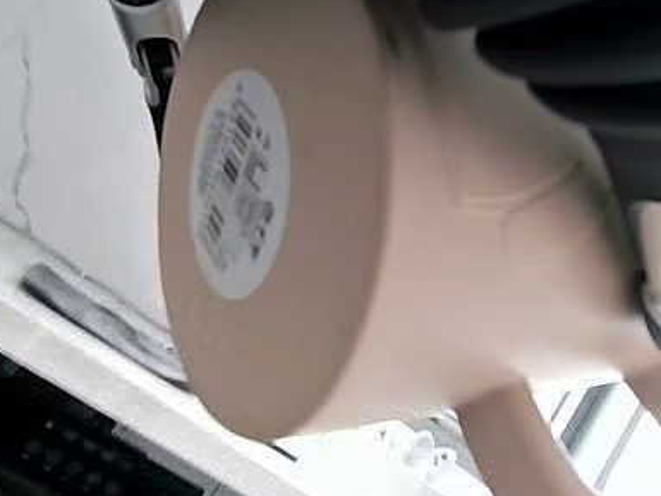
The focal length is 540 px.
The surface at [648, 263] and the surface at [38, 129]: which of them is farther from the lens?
The surface at [38, 129] is deeper.
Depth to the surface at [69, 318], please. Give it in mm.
625 millimeters, roughly.
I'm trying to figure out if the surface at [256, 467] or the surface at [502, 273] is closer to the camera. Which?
The nearer one is the surface at [502, 273].
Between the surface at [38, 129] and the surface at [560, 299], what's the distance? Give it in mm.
It's about 1190 millimeters.
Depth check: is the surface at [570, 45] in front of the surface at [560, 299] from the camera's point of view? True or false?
true
